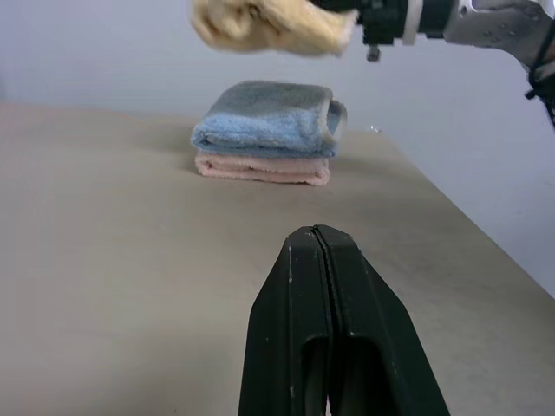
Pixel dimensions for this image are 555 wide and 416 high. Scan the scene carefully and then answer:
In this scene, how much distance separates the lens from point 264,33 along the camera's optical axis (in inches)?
11.86

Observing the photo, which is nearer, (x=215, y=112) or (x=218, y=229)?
(x=218, y=229)

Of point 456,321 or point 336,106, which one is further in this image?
point 336,106

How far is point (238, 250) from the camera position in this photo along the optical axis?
0.821ft

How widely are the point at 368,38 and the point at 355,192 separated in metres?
0.15

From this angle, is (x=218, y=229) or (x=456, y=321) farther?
(x=218, y=229)

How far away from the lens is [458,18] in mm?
277

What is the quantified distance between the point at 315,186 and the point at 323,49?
0.456 feet

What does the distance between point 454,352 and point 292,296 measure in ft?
0.55

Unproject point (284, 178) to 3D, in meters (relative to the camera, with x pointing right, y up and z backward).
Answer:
(0.005, 0.034, -0.371)

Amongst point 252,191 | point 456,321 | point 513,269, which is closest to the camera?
point 456,321

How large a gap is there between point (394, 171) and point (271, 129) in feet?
0.61

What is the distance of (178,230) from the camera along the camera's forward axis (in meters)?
0.27

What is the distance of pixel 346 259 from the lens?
0.07 metres

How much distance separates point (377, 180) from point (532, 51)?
18.4 centimetres

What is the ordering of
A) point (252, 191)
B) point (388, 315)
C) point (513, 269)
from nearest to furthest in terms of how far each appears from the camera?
point (388, 315), point (513, 269), point (252, 191)

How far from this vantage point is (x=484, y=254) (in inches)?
10.98

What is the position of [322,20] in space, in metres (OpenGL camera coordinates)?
(0.036, 0.160, -0.284)

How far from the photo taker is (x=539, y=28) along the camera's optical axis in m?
0.27

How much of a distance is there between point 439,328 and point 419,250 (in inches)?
3.35

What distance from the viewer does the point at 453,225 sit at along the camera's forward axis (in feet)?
1.04

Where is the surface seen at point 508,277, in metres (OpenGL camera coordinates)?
(0.173, -0.051, -0.254)

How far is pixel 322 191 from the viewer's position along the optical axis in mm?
362
